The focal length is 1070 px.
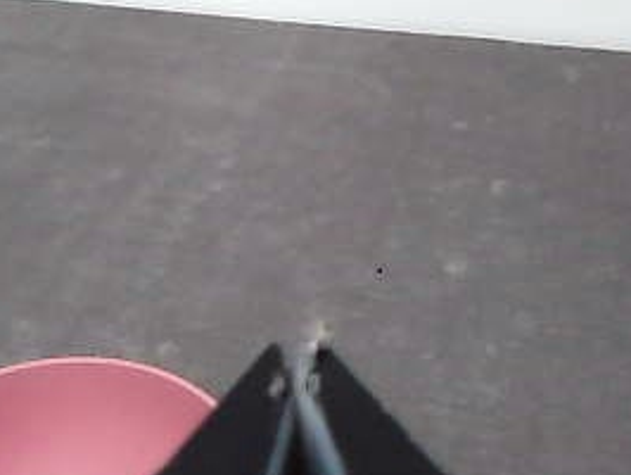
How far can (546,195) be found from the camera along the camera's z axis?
63.0 cm

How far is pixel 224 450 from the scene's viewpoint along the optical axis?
0.10 metres

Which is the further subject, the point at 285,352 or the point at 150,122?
the point at 150,122

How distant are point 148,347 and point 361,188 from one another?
0.580 feet

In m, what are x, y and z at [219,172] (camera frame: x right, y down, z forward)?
(-0.059, -0.040, 0.652)

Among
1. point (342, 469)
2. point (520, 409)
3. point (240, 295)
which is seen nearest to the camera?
point (342, 469)

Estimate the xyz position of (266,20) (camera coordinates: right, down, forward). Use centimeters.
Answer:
(-3.8, -17.0, 82.5)

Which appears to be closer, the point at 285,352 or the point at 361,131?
the point at 285,352

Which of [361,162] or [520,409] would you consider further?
[361,162]

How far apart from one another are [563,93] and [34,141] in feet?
1.16

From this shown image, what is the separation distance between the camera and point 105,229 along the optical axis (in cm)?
60.4

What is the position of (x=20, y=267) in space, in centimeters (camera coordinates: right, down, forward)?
(-16.0, 1.6, 57.7)

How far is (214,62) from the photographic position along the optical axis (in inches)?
30.24

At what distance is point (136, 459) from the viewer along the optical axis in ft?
1.38

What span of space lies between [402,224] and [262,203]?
0.274 ft

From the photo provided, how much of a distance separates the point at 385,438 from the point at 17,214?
0.54 metres

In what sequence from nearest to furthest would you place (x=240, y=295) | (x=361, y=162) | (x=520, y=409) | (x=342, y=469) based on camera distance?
1. (x=342, y=469)
2. (x=520, y=409)
3. (x=240, y=295)
4. (x=361, y=162)

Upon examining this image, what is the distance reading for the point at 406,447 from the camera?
10.3 cm

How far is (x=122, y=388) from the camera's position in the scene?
0.42 m

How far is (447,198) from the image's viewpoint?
2.069 feet

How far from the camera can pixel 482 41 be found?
2.604ft

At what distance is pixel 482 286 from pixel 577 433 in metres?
0.11

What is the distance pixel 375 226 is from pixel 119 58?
272 millimetres
